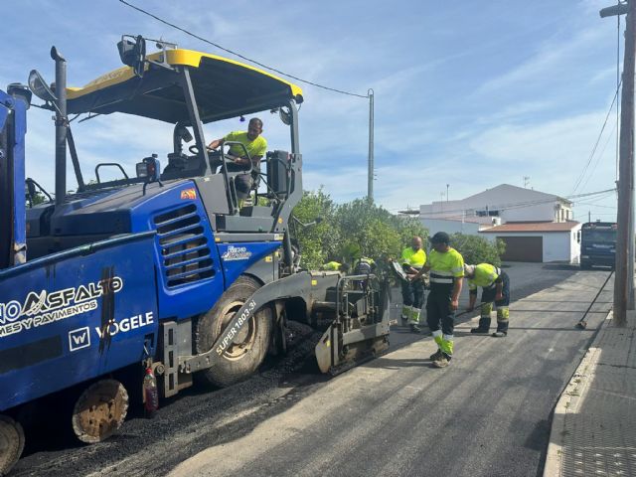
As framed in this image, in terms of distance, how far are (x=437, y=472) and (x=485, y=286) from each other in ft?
16.3

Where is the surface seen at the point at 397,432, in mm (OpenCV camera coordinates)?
(616, 1496, 3756)

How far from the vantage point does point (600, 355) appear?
20.0ft

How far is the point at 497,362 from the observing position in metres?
5.89

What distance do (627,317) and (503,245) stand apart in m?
19.2

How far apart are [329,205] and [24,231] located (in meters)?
12.7

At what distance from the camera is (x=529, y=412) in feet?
13.8

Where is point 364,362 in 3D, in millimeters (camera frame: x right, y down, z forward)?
(542, 1452, 5727)

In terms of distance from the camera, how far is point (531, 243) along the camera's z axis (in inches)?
1443

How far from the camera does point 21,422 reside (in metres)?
3.17

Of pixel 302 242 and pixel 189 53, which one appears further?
pixel 302 242

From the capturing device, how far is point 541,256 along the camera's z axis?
3619cm

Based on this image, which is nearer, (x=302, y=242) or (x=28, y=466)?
(x=28, y=466)

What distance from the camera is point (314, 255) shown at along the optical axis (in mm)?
12844

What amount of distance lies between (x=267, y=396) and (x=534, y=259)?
35885mm

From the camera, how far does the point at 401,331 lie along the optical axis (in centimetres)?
791

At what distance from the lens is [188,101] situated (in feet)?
13.4

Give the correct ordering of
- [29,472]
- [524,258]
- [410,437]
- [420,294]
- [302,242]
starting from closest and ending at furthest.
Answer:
[29,472] → [410,437] → [420,294] → [302,242] → [524,258]

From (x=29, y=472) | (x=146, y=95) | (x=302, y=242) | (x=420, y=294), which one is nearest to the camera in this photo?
(x=29, y=472)

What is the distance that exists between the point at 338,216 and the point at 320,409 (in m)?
12.2

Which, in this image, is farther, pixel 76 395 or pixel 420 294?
pixel 420 294

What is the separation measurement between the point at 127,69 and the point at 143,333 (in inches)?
95.1

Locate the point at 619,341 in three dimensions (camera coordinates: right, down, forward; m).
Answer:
(4.29, 1.46, 6.94)
